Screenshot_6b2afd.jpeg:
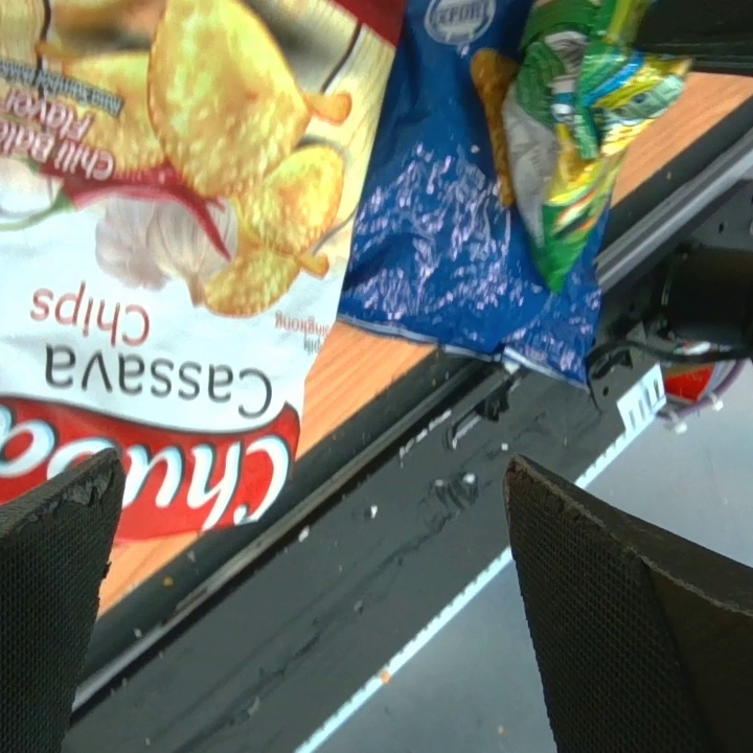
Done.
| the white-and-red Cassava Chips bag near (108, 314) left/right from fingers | left 0.069 m |
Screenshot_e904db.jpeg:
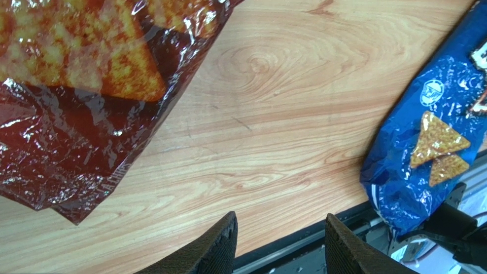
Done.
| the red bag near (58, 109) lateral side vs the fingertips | left |
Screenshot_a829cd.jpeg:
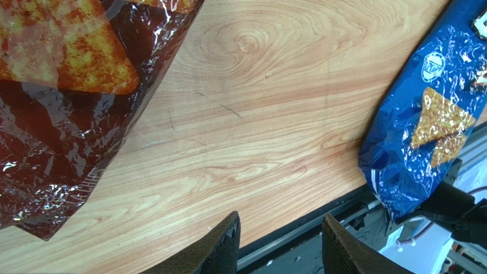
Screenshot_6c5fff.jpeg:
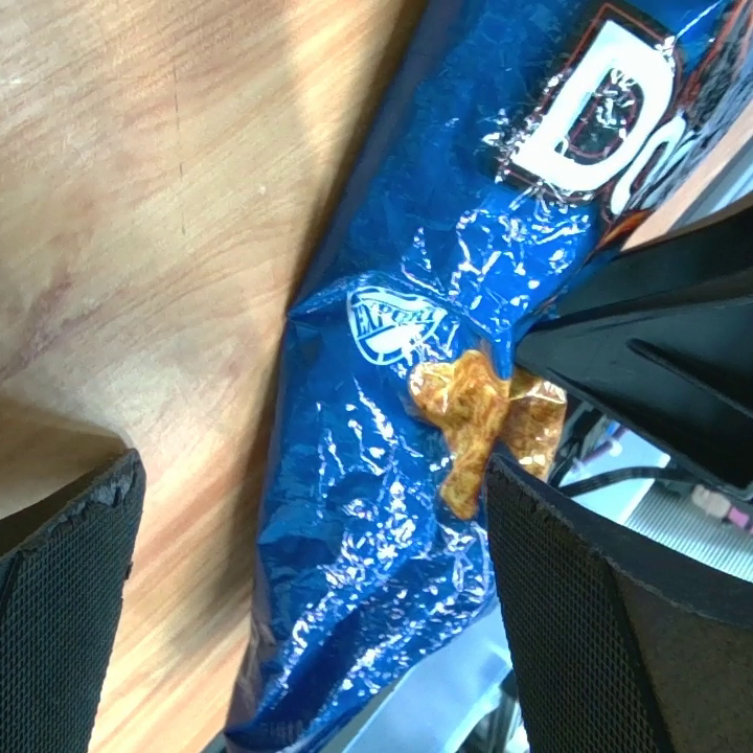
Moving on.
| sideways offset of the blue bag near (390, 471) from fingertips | right 0.021 m |
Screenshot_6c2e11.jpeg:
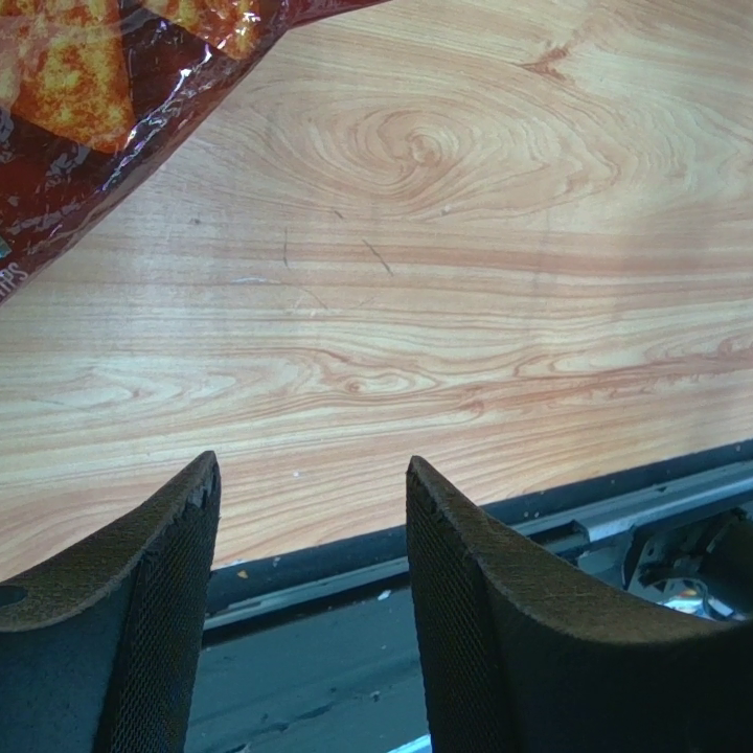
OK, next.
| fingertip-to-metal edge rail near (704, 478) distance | 0.419 m |
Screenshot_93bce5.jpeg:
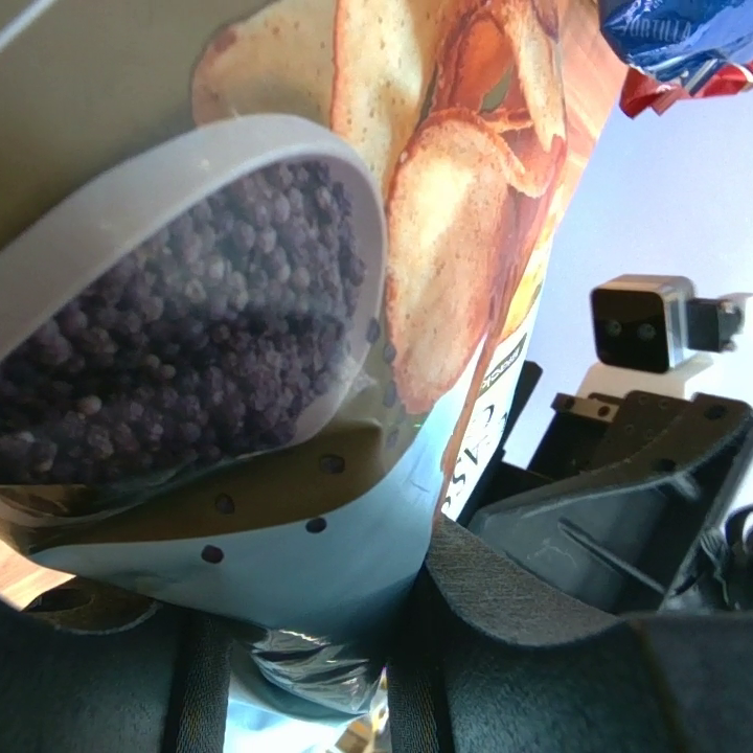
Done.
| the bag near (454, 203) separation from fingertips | 0.085 m |
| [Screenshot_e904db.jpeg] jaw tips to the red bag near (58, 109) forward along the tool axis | 0.018 m |
